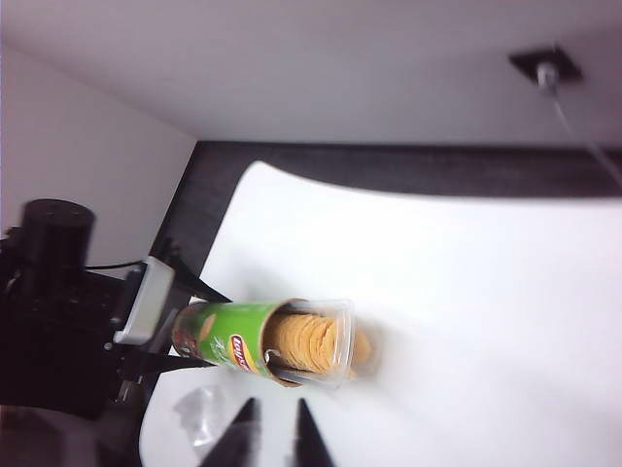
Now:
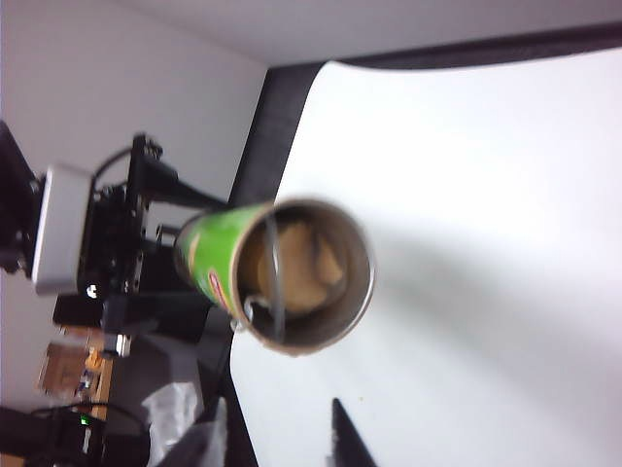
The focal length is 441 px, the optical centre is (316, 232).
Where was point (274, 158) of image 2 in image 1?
[197, 226]
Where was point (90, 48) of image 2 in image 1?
[12, 102]
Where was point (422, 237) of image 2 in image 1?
hidden
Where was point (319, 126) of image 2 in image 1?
[247, 217]
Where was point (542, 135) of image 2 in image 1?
[422, 258]
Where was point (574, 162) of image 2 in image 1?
[442, 283]
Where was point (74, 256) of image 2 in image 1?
moved
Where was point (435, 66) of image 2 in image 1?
[354, 159]
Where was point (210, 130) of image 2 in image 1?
[131, 194]
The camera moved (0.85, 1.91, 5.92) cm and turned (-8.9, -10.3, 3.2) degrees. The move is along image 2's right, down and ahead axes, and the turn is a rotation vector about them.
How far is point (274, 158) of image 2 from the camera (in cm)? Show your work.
In image 1: (197, 226)
Lens distortion: small
Without the rotation = (197, 226) rotated by (8.9, 10.3, -3.2) degrees = (276, 162)
Disparity in y = 162 - 158 = 4 px, too small to triangulate
Estimated depth ≈ 272.9 cm
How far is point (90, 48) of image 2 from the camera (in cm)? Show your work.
In image 1: (12, 102)
Lens distortion: small
Without the rotation = (12, 102) rotated by (8.9, 10.3, -3.2) degrees = (97, 56)
Disparity in y = 56 - 48 = 8 px, too small to triangulate
Estimated depth ≈ 256.8 cm
